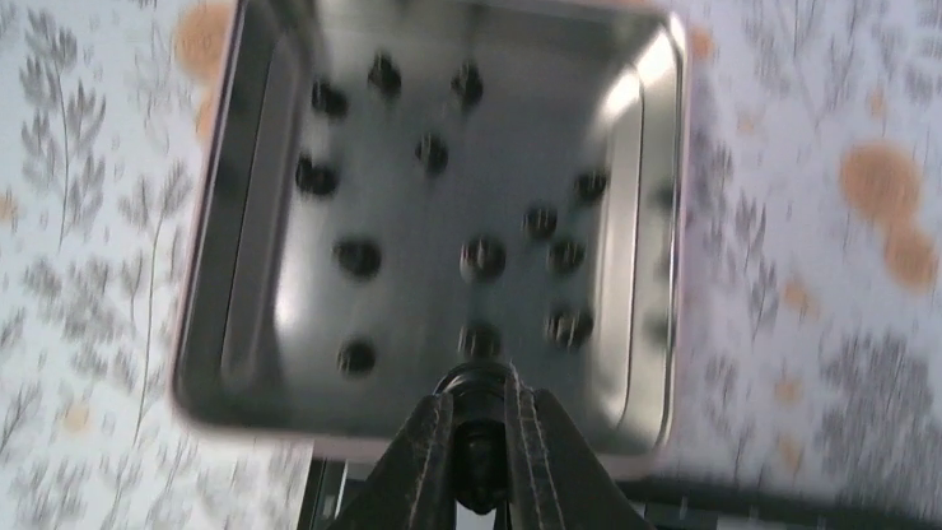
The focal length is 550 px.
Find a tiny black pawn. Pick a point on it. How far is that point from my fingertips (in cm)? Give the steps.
Where the fingertips would meet: pixel (489, 423), depth ≈ 9.5 cm
Tiny black pawn: pixel (383, 77), depth ≈ 25.1 cm
Forward = object depth - fingertip depth = 25.1 - 9.5 = 15.6 cm
Right of the fingertips ≈ -4.6 cm
Down from the fingertips ≈ -10.4 cm
Total distance = √(forward² + right² + down²) = √(15.6² + (-4.6)² + (-10.4)²) = 19.3 cm
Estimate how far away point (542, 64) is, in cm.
26.8
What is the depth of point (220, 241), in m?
0.219
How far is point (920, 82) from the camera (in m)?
0.295
